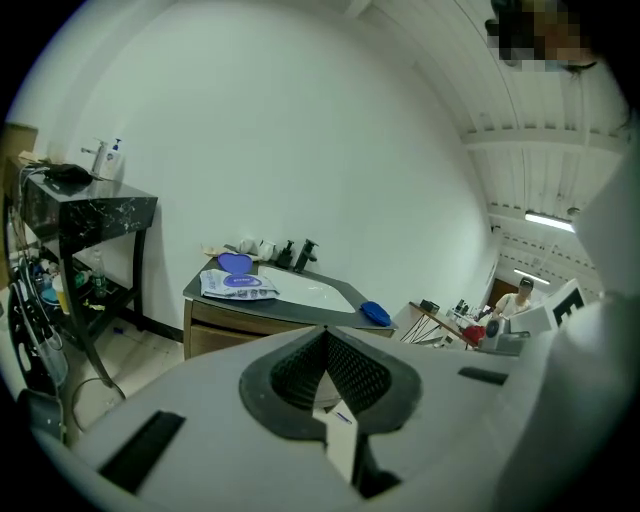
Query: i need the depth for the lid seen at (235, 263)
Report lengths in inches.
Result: Estimated at 17.3 inches.
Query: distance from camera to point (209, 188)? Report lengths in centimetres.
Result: It's roughly 57.8 centimetres from the lens.
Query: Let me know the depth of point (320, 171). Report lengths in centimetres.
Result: Point (320, 171) sits about 74.8 centimetres away.
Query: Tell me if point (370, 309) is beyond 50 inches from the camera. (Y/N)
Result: N
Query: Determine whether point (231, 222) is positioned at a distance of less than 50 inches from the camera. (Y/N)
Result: Y
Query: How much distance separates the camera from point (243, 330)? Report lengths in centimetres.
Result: Point (243, 330) sits about 34.4 centimetres away.
